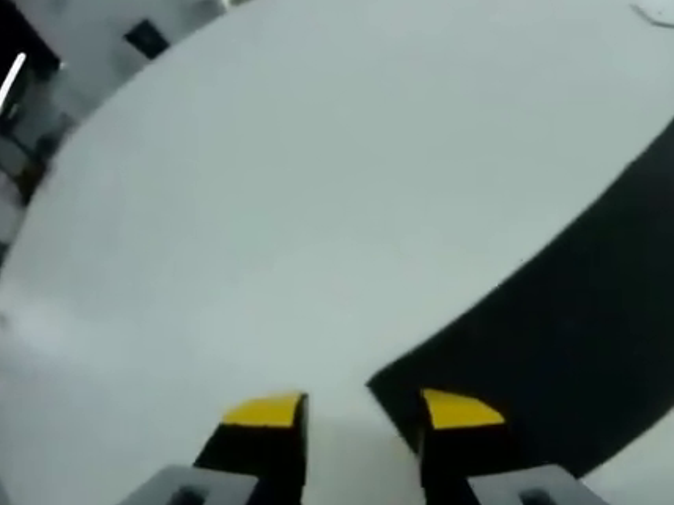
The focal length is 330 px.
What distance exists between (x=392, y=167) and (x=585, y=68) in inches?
6.85

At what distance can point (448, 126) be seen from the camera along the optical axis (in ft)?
0.622

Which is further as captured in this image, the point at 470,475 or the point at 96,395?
the point at 96,395

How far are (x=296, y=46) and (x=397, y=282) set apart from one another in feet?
1.085

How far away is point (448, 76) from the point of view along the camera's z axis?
214 mm

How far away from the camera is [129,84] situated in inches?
31.51

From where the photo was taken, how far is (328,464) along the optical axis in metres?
0.126

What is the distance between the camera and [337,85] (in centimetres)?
26.0

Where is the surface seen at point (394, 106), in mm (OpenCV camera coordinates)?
(39, -103, 218)

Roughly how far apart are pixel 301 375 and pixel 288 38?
0.407 meters

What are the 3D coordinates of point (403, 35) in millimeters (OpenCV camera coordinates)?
(61, -209, 268)

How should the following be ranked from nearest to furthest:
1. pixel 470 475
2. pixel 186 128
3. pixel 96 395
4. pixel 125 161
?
pixel 470 475 → pixel 96 395 → pixel 186 128 → pixel 125 161

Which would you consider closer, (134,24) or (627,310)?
(627,310)

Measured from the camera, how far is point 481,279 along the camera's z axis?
0.139 metres

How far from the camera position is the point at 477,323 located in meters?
0.129

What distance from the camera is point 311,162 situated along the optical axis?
0.222 metres

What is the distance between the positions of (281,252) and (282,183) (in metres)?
0.055

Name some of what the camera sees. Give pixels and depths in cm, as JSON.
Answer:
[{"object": "white counter", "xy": [314, 167], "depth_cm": 21.8}, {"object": "dark template", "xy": [630, 307], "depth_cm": 10.0}]
